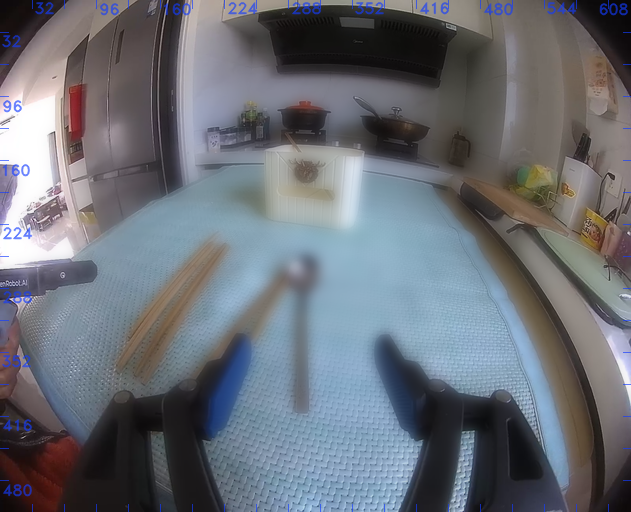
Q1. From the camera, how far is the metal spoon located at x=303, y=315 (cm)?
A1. 23.3

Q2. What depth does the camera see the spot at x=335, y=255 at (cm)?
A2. 32.8

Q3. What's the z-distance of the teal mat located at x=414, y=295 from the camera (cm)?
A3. 26.1

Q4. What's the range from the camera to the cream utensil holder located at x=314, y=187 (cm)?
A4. 36.6

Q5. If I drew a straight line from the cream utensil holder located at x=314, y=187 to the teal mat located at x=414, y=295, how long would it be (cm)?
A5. 22.4

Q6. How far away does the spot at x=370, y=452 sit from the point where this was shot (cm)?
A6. 12.6

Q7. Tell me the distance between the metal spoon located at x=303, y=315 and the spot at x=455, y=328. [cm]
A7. 16.3

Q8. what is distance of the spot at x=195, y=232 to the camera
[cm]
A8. 38.0

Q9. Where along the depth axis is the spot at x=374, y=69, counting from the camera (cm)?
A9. 87.9

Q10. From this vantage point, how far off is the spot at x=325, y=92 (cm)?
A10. 107.1

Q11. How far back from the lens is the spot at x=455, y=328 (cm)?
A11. 22.1

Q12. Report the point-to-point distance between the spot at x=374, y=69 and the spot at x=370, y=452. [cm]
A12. 140.6

